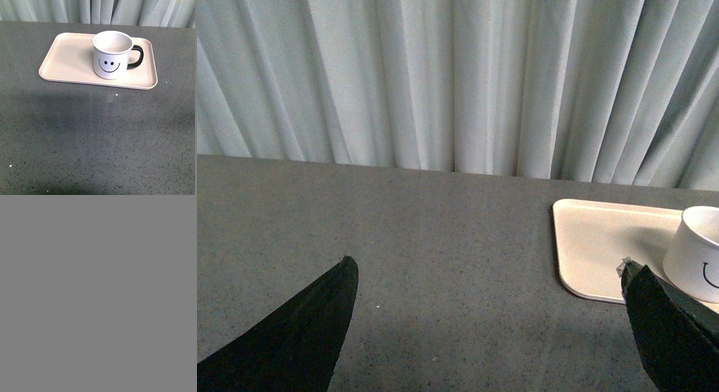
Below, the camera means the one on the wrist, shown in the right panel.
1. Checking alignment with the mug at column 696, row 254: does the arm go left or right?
right
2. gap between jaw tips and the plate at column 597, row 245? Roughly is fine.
approximately 426 mm
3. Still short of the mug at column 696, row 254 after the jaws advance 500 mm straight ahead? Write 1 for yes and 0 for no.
0
